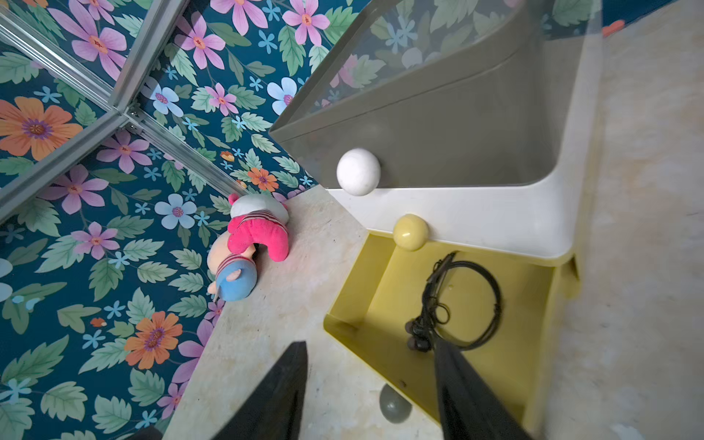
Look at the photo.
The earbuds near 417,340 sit 6.9 inches from the gripper's fingertips.
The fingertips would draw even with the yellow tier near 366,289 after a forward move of 6.8 inches.
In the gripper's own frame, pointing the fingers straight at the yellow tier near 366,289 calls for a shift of 0.1 inches to the right and 5.0 inches down.
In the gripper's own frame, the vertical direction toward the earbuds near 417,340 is down.
